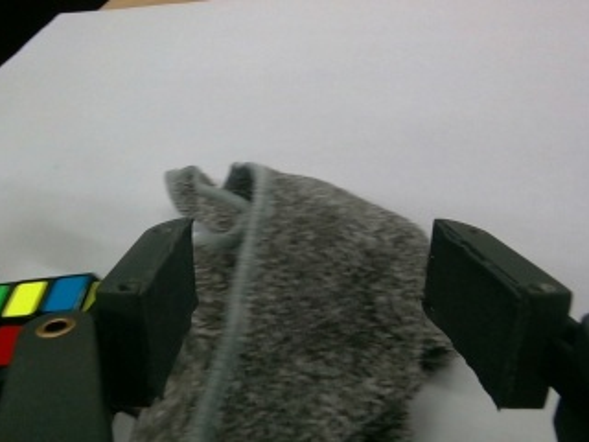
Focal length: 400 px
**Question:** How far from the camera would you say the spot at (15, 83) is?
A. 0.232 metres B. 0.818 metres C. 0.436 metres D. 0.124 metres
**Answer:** C

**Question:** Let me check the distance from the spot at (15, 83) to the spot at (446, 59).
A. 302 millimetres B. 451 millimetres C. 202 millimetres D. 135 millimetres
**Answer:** B

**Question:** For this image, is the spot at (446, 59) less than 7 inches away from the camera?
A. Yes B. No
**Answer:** B

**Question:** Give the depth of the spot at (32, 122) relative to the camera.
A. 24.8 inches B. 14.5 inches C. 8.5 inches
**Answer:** B

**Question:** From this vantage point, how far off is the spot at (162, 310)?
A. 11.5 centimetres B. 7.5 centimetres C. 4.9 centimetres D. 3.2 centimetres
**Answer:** B

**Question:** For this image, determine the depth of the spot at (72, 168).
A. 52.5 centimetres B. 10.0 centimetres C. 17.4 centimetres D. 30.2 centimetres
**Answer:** D

